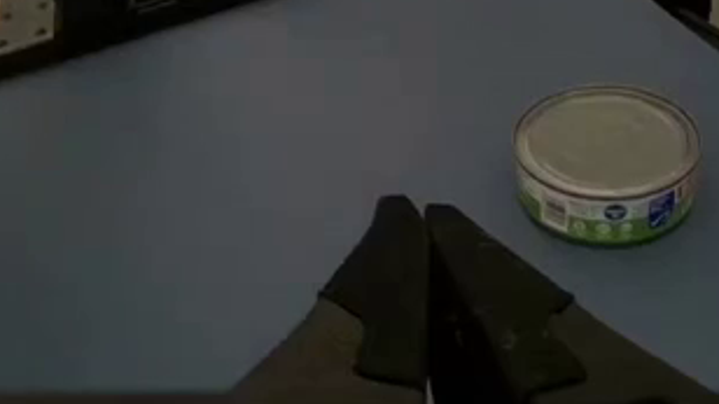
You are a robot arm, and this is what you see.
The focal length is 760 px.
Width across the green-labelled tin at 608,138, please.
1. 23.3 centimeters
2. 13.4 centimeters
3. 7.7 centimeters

3

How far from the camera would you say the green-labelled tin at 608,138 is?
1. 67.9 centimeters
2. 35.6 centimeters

2

